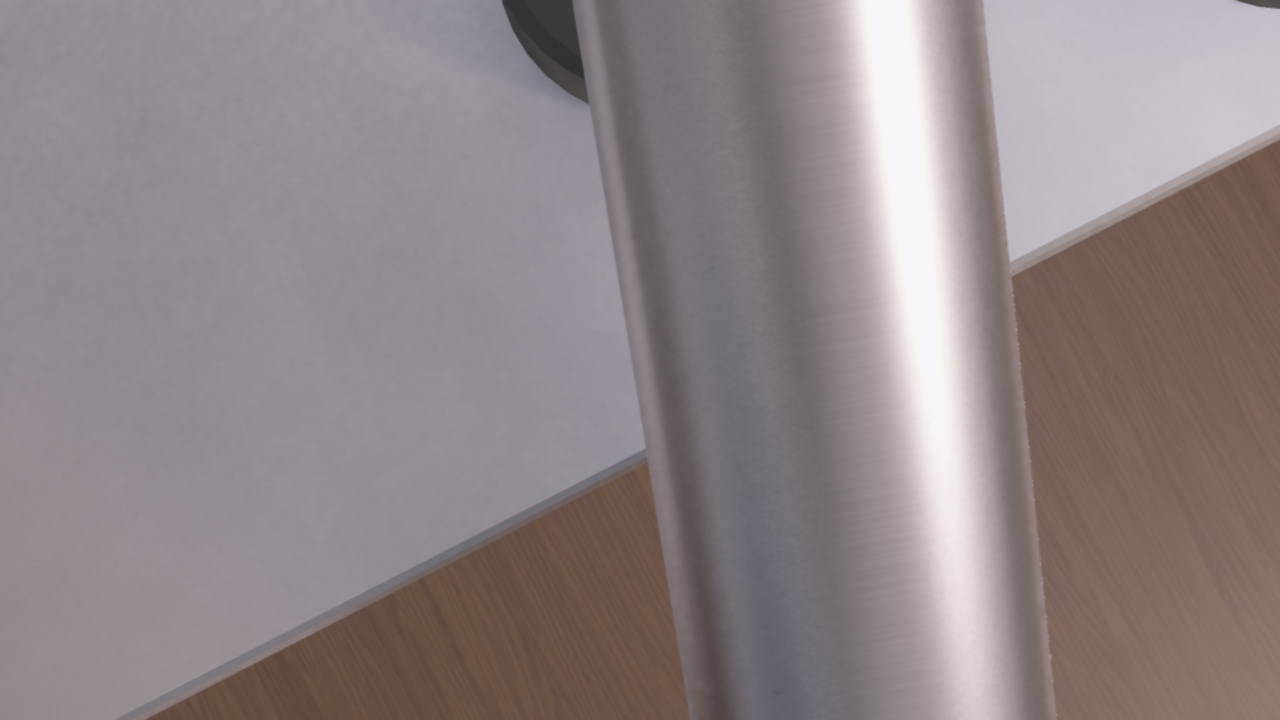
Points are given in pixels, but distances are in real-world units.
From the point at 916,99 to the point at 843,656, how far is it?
0.235 feet

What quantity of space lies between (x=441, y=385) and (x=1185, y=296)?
1024 millimetres

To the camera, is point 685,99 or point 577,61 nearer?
point 685,99

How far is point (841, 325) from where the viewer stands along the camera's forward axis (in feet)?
0.871

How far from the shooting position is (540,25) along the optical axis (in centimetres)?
55.9

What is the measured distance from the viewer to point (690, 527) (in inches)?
11.24

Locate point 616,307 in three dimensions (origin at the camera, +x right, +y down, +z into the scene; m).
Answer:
(-0.006, -0.014, 0.586)

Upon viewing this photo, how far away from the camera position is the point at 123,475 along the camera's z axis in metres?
0.581

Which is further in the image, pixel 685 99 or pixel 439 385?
pixel 439 385

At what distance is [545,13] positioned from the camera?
0.559 meters

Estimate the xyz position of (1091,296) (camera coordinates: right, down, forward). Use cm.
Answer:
(31.1, -4.4, 151.2)

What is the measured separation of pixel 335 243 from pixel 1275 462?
41.40 inches

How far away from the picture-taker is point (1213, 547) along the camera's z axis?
1.492 m

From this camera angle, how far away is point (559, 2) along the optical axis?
0.559 meters

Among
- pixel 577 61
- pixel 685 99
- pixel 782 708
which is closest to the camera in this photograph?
pixel 685 99

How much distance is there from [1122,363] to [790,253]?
128.3 centimetres

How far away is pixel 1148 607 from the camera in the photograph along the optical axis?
58.58 inches

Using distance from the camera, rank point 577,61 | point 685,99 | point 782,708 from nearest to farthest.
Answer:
1. point 685,99
2. point 782,708
3. point 577,61

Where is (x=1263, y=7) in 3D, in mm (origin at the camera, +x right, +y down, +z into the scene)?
(168, -95, 590)

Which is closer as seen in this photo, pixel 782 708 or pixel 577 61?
pixel 782 708

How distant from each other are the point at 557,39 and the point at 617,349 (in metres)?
0.084

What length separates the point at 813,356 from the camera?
266 mm

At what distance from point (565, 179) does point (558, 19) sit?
0.049 metres
